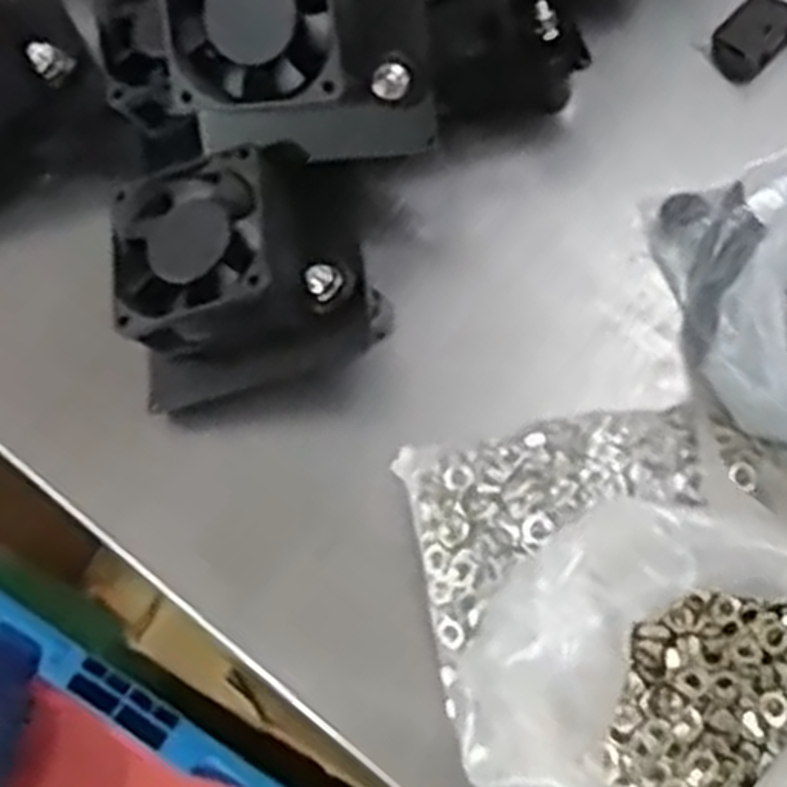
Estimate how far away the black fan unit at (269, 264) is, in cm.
41.1
